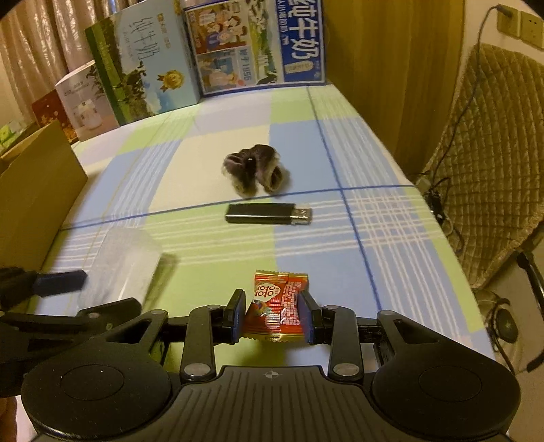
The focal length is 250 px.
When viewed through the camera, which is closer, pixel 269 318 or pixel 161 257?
pixel 269 318

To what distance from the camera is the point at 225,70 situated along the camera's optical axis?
464mm

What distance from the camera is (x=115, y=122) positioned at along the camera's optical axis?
0.48 metres

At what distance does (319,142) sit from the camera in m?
0.33

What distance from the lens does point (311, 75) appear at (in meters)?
0.47

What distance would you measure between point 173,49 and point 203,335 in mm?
537

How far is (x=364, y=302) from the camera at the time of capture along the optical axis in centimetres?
18.3

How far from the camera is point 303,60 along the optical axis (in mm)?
443

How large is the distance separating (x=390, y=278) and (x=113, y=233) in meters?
0.30

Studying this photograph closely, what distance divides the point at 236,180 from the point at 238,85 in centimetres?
36.2

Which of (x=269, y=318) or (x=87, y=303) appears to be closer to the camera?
(x=269, y=318)

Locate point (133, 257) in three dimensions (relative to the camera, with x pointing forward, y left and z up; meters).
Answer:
(0.238, 0.143, -0.023)

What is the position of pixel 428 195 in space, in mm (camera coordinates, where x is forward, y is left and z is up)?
(566, -409, 104)

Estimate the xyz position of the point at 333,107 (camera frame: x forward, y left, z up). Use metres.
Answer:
(0.405, -0.112, 0.230)

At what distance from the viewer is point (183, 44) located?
38.1 centimetres

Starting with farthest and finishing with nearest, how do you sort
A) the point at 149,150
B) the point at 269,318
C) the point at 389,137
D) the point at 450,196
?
the point at 389,137
the point at 450,196
the point at 149,150
the point at 269,318

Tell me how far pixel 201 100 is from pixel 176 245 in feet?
1.35

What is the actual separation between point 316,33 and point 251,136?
0.29 m

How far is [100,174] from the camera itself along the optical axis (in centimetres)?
36.3

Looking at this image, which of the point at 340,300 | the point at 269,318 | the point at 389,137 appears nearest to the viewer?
the point at 269,318

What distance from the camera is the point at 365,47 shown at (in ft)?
1.60

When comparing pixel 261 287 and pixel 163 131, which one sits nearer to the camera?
pixel 261 287

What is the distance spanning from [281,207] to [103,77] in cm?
51.2
